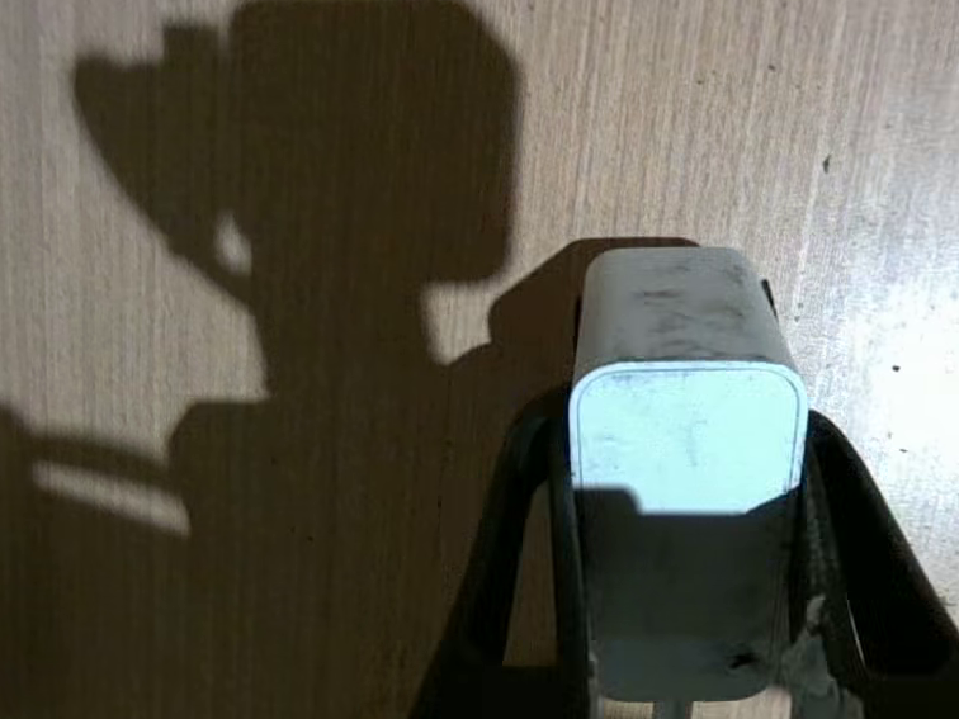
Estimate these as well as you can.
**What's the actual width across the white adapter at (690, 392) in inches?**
1.2 inches.

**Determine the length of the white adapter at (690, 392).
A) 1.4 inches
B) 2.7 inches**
B

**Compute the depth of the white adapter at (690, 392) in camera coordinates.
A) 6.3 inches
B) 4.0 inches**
B

